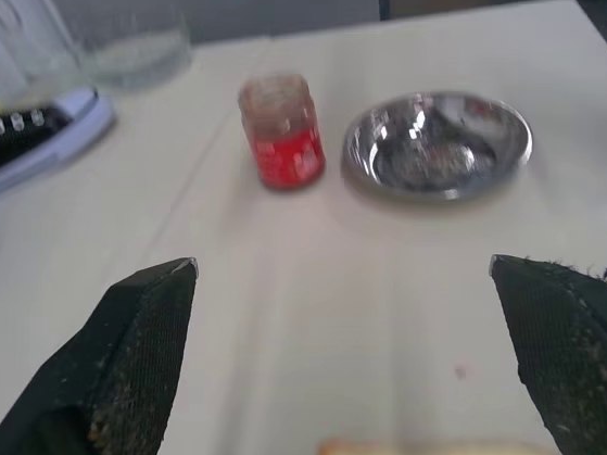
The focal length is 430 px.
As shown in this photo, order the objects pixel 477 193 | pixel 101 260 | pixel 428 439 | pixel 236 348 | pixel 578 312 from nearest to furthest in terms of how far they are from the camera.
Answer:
pixel 578 312 → pixel 428 439 → pixel 236 348 → pixel 477 193 → pixel 101 260

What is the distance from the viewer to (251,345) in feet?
0.85

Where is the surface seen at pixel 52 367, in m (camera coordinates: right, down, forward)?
(-0.036, 0.020, 0.061)

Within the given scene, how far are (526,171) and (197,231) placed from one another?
0.26m

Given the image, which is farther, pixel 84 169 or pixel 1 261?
pixel 84 169

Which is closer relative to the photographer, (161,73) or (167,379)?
(167,379)

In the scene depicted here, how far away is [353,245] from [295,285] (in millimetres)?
50

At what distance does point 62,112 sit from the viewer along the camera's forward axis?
0.48m

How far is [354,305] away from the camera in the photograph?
0.26 meters

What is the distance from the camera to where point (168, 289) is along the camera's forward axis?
0.272 feet

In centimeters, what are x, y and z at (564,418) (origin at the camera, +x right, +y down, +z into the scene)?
(4.5, 3.3, 7.2)

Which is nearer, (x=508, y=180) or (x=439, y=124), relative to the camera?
(x=508, y=180)

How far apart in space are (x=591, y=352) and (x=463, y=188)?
25.5 centimetres

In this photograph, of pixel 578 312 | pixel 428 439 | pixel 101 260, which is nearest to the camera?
pixel 578 312

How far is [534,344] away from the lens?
82 mm

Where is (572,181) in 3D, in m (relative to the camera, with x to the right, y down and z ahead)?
(0.193, -0.033, 0.302)

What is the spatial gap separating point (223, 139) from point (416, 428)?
13.35 inches

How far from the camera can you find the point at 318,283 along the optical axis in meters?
0.28

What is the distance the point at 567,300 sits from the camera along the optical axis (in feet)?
0.23

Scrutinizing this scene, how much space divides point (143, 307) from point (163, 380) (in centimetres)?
1.6

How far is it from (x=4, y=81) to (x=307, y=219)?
62.0 cm

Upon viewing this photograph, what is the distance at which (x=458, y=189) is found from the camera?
0.30m

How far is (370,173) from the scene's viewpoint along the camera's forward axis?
0.33 meters
